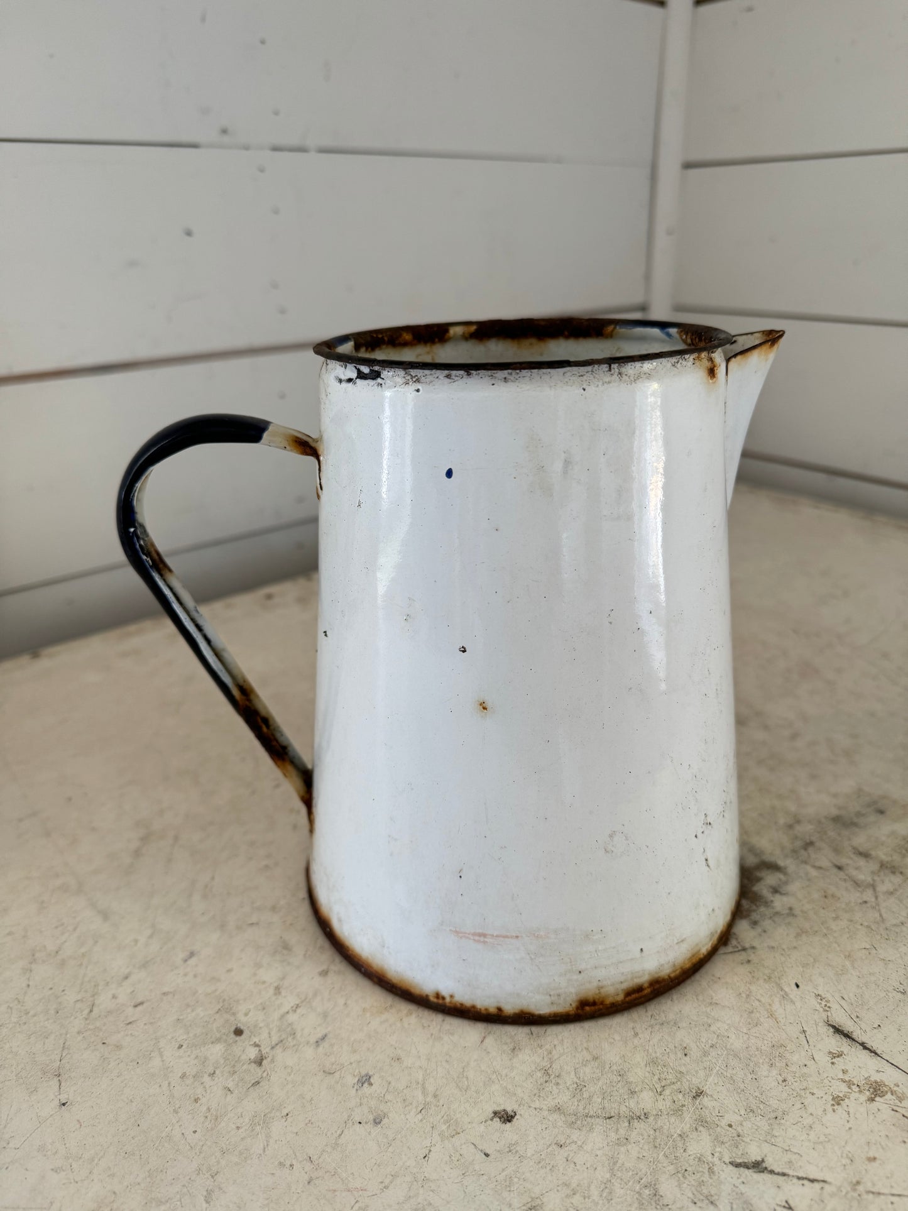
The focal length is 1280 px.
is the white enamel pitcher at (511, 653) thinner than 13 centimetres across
no
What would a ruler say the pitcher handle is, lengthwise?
13.6 centimetres
